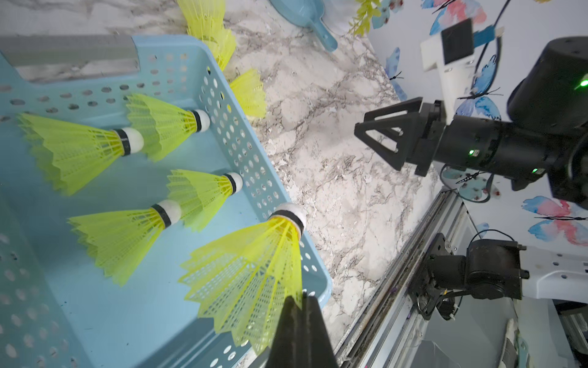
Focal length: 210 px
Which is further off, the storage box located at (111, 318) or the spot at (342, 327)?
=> The spot at (342, 327)
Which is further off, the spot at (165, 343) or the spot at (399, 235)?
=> The spot at (399, 235)
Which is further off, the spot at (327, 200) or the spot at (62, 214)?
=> The spot at (327, 200)
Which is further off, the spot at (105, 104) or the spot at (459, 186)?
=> The spot at (459, 186)
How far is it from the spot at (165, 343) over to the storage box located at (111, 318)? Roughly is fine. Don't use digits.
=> Five centimetres
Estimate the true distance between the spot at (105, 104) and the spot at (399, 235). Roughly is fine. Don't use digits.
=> Fifty-one centimetres
